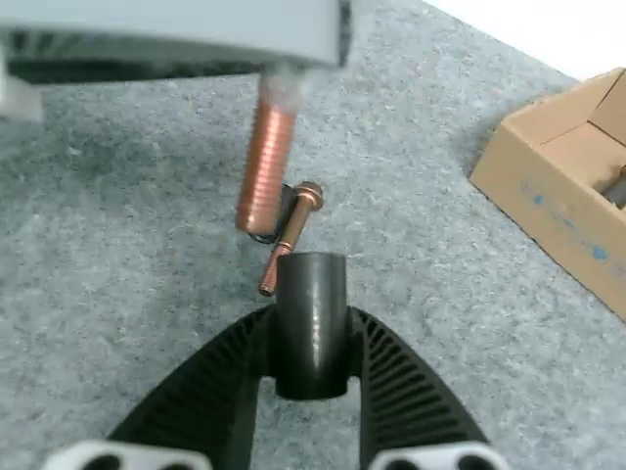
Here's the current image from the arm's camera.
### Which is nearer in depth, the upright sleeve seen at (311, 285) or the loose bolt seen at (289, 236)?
upright sleeve

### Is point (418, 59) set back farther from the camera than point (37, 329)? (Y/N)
Y

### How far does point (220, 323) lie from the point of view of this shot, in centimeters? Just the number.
21.3

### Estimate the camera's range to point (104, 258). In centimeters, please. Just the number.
22.6

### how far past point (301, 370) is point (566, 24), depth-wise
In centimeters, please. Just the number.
27.7

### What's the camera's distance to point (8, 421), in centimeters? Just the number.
17.6

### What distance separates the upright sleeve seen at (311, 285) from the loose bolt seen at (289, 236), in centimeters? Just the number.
12.9

